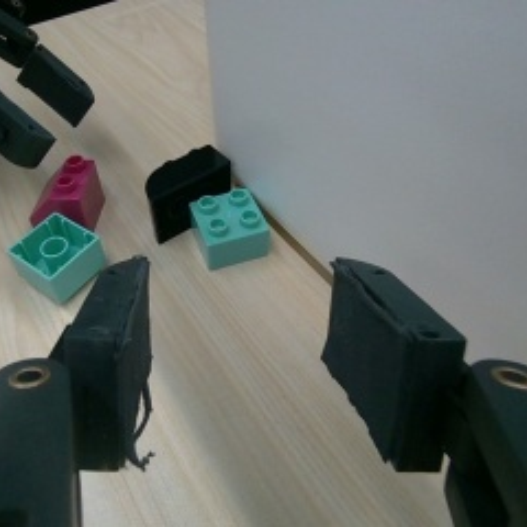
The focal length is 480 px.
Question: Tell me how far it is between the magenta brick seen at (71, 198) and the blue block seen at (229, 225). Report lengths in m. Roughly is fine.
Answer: 0.08 m

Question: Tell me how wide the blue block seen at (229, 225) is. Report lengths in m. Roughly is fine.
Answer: 0.03 m

